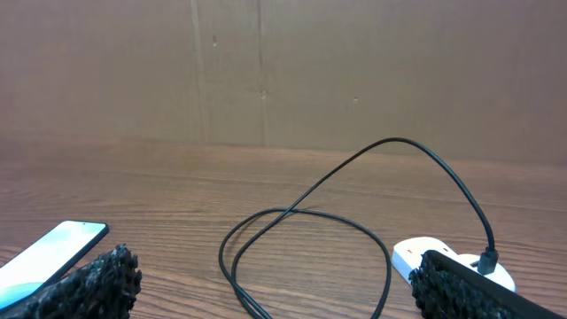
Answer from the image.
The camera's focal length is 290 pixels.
**Could you estimate how far the phone at (44,261) is from the camera in cm?**
34.4 cm.

**left/right distance from the fingertips to the phone at (44,261)
Answer in cm.**
28.6 cm left.

